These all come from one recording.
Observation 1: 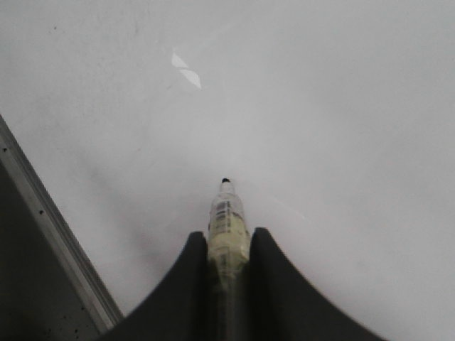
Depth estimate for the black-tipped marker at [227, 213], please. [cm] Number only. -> 11.6
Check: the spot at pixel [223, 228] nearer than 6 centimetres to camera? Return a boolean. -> false
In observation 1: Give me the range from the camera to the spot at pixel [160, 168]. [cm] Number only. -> 21.3
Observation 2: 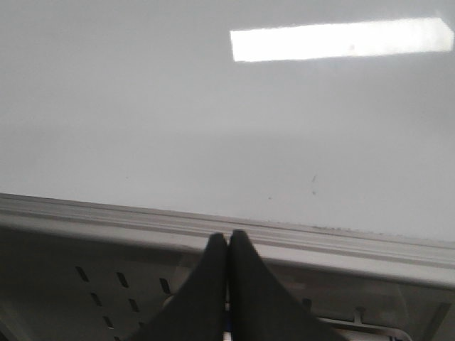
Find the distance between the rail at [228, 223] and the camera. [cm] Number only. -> 19.4
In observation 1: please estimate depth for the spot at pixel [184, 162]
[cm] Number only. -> 20.6
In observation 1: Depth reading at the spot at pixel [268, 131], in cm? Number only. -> 18.3
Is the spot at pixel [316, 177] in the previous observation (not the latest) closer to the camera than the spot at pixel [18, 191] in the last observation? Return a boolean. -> true
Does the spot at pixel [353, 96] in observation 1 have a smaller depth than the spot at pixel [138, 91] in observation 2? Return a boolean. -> true
